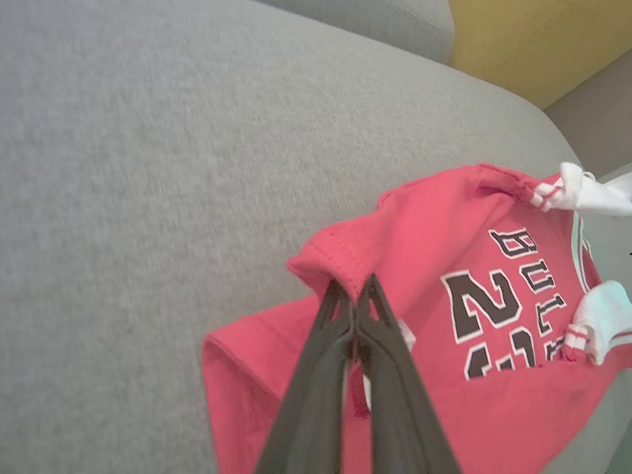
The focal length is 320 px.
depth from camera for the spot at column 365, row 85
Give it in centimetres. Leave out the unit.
26.4

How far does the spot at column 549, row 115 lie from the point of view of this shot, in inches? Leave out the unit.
29.5

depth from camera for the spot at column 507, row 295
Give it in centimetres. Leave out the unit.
22.4

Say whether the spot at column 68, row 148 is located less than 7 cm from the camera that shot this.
no

